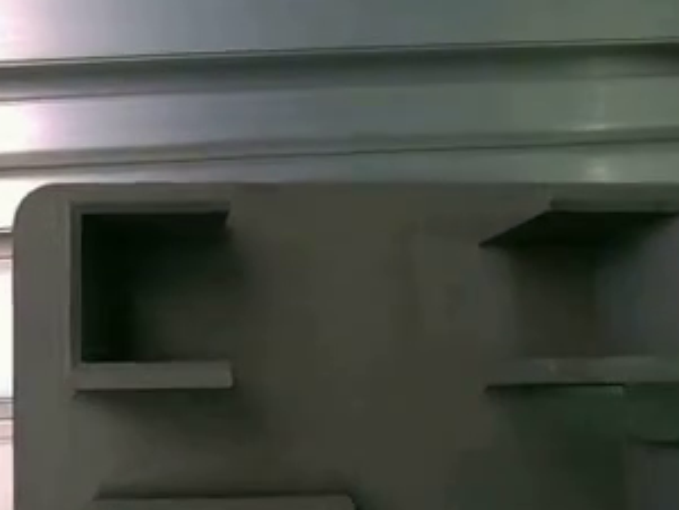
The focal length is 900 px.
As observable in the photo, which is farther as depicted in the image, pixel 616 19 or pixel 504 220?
pixel 616 19

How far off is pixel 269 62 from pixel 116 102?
3.8 cm

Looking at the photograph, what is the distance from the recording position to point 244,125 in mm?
218

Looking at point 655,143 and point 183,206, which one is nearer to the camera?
point 183,206

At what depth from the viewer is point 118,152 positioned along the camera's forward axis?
21.1 centimetres

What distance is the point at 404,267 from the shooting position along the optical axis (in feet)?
0.699

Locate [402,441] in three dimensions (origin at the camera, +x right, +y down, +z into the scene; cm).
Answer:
(1.4, 4.3, 20.7)

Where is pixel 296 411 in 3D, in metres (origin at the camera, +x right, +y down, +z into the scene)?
(-0.010, 0.036, 0.204)

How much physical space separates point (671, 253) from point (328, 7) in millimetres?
97

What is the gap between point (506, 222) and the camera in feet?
0.664

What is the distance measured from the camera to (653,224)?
19.4cm

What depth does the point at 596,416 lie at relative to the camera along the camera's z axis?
8.52 inches

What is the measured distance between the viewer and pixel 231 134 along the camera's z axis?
8.53 inches

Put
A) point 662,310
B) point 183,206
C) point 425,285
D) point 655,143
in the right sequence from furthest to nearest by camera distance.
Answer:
point 655,143 > point 425,285 > point 662,310 > point 183,206

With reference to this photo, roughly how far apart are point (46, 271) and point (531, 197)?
0.376 ft

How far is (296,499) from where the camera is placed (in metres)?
0.191

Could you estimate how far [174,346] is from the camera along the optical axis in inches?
7.91

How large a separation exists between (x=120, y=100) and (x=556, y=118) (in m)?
0.106

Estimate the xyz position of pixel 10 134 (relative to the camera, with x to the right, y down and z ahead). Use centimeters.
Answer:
(-7.8, -2.9, 20.7)

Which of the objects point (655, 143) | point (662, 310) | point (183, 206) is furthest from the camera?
point (655, 143)

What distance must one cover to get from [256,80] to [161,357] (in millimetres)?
71

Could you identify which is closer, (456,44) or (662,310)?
(662,310)

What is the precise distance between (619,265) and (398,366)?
0.172 feet
